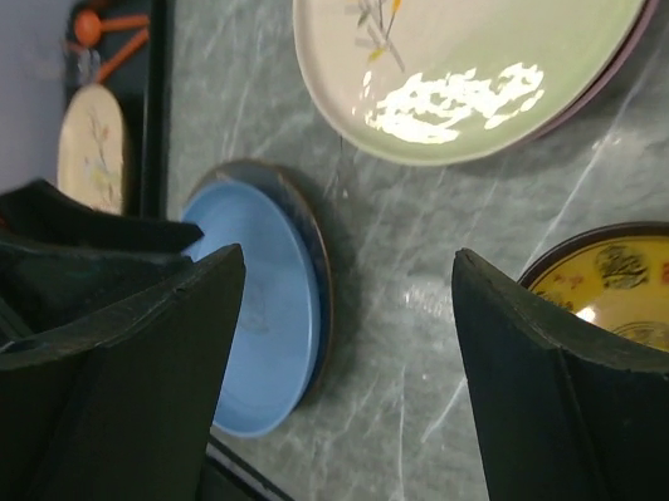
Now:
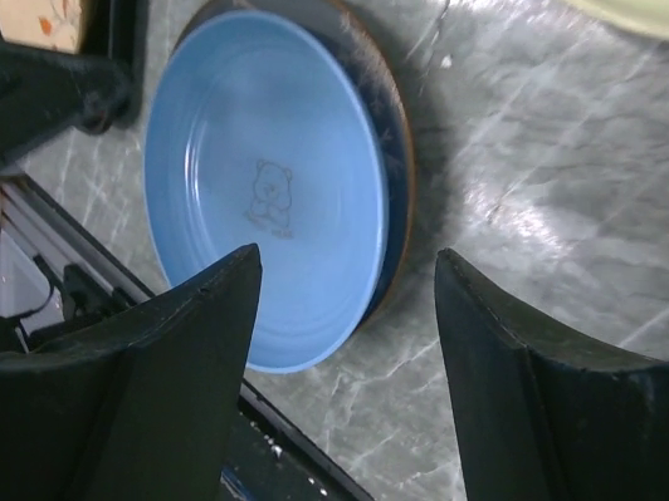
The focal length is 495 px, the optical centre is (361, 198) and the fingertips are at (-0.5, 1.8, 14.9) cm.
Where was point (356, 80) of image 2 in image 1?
[292, 215]
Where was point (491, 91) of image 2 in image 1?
[371, 207]
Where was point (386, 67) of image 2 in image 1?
[306, 204]
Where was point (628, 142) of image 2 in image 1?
[446, 224]
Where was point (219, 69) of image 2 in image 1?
[212, 220]
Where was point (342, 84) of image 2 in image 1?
[281, 219]
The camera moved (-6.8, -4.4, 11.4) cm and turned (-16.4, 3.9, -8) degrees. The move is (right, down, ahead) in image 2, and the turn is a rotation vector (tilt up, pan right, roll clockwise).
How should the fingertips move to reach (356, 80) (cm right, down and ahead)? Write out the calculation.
Match in image 1: (292, 215)
Lens distortion: small
Corrected for the turn = (292, 215) rotated by (16.4, -3.9, 8) degrees = (263, 57)
Shift in x = 263 - 356 = -93 px
Pixels from centre = 263 - 361 = -98 px
Depth = (focal length * move right - pixels from centre * move ahead) / shift = (495 * (-6.8) - (-98) * 11.4) / (-93) = (-3366 - (-1117.2)) / (-93) = -2248.8 / (-93) = 24.2 cm
Right of the camera = (x - centre x) * depth / focal length = (356 - 361) * 24.2 / 495 = -0.2 cm
Down from the camera = (y - centre y) * depth / focal length = (80 - 198) * 24.2 / 495 = -5.8 cm
Offset = (right, down, depth) - fingertips = (-0.2, -5.8, 24.2) - (-0.5, 1.8, 14.9) = (0.3, -7.6, 9.3) cm
Between the fingers? no
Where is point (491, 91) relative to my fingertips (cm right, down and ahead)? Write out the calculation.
Match in image 1: (371, 207)
Lens distortion: small
Corrected for the turn = (371, 207) rotated by (16.4, -3.9, 8) degrees = (346, 61)
Shift in x = 346 - 491 = -145 px
Pixels from centre = 346 - 361 = -15 px
Depth = (focal length * move right - pixels from centre * move ahead) / shift = (495 * (-6.8) - (-15) * 11.4) / (-145) = (-3366 - (-171)) / (-145) = -3195 / (-145) = 22.0 cm
Right of the camera = (x - centre x) * depth / focal length = (491 - 361) * 22.0 / 495 = 5.8 cm
Down from the camera = (y - centre y) * depth / focal length = (91 - 198) * 22.0 / 495 = -4.8 cm
Offset = (right, down, depth) - fingertips = (5.8, -4.8, 22.0) - (-0.5, 1.8, 14.9) = (6.3, -6.6, 7.1) cm
Between the fingers? no
